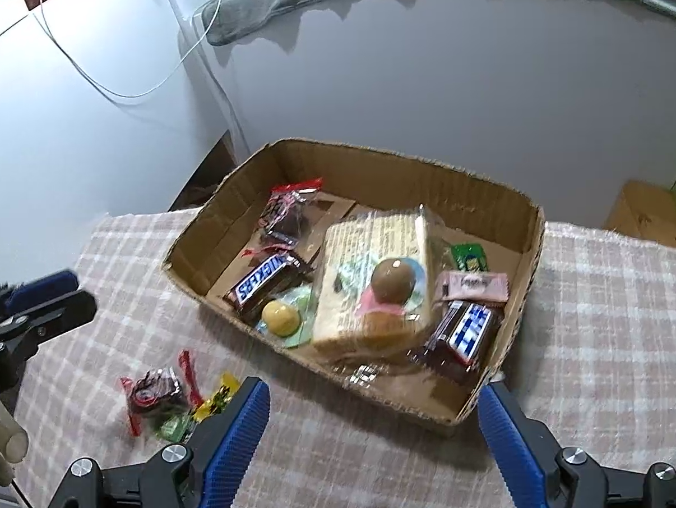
**Does the brown egg located at <392, 277> measure less than 40 mm from side to side? Answer yes or no.**
Yes

